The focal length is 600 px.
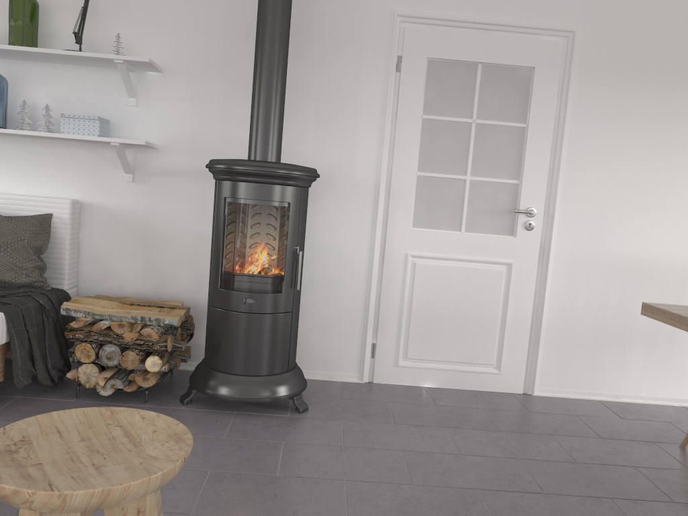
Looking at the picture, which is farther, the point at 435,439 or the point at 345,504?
the point at 435,439

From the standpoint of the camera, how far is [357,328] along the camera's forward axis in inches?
134

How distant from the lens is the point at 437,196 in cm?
337

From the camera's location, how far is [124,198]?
3.31m

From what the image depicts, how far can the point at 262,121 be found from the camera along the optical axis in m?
2.84

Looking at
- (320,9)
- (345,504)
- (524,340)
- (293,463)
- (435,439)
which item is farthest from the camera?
(524,340)

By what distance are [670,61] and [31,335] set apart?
3601 millimetres

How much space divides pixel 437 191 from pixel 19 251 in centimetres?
220

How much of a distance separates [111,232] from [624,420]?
9.71ft

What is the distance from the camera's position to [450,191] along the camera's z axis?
337cm

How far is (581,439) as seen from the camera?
2841mm

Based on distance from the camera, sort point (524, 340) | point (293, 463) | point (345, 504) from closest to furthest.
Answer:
point (345, 504) → point (293, 463) → point (524, 340)

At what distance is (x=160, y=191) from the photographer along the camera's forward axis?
3.31 m

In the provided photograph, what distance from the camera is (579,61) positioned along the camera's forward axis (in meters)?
3.29

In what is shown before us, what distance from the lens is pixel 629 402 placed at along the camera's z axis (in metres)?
3.48

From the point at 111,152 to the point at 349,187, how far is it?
1323mm

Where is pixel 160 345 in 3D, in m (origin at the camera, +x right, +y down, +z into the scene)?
(-0.85, 0.41, 2.77)

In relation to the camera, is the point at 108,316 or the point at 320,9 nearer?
the point at 108,316

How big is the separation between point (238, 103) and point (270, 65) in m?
0.51

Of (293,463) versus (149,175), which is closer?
(293,463)

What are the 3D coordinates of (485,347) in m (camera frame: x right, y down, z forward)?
(0.82, 0.51, 3.44)

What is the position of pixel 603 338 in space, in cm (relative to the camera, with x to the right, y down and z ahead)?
(150, 47, 345)

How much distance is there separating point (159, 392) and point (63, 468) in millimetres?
1859
